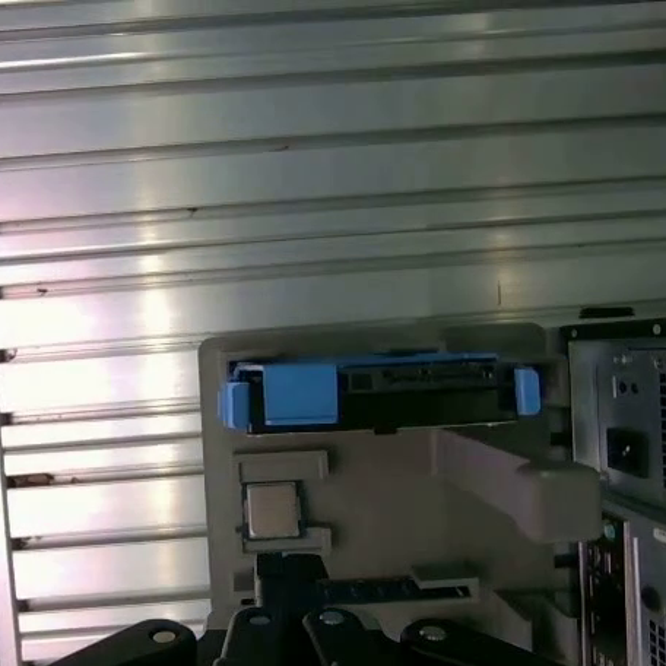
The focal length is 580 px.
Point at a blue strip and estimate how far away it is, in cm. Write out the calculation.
Location: (525, 376)
Edge pixels: (526, 368), (529, 416)
Apparent span = sqrt((529 - 526)**2 + (416 - 368)**2) = 48 px
Physical span ~ 1.7 cm
Distance from the camera = focal length * physical span / apparent span = 580 * 1.7 / 48 = 20.5 cm
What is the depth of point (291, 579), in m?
0.15
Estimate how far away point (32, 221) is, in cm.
36.4
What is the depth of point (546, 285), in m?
0.37
